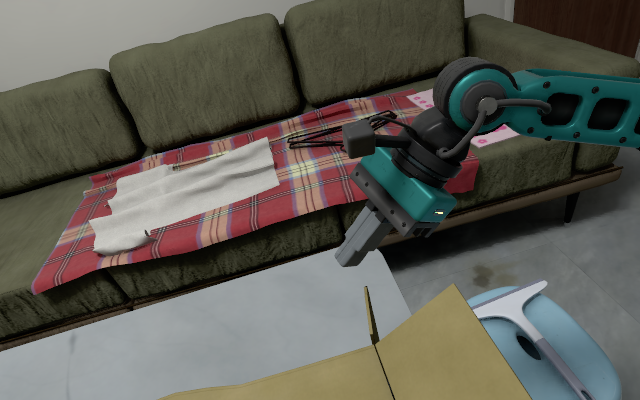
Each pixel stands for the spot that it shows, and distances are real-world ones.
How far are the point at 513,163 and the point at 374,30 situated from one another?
772 mm

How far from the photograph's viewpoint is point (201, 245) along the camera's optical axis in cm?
108.2

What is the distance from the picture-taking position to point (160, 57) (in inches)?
56.78

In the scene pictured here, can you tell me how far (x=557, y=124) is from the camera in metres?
0.336

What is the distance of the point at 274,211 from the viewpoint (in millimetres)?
1103

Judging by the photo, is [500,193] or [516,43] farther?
[516,43]

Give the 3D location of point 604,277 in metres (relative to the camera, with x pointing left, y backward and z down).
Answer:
(-0.899, -1.186, 0.245)

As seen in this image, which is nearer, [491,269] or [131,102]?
[491,269]

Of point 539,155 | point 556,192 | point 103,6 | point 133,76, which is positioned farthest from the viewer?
point 103,6

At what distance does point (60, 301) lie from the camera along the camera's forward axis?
114.6 centimetres

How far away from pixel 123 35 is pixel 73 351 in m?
1.393

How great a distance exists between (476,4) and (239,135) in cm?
131.8

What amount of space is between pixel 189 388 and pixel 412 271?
95.0cm

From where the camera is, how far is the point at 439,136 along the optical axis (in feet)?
1.093

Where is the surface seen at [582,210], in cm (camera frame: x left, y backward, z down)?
(-99.7, -142.6, 4.0)

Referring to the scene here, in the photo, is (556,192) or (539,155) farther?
(556,192)

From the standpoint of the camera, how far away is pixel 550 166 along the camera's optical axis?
1.153 metres

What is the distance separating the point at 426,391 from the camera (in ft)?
1.000

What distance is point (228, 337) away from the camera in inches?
26.03

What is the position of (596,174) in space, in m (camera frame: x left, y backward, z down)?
(-0.877, -1.192, -0.081)

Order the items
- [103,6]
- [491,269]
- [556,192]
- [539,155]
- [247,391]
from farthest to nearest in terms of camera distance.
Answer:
[103,6]
[491,269]
[556,192]
[539,155]
[247,391]

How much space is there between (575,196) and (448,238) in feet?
1.476

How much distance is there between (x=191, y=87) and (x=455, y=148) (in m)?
1.390
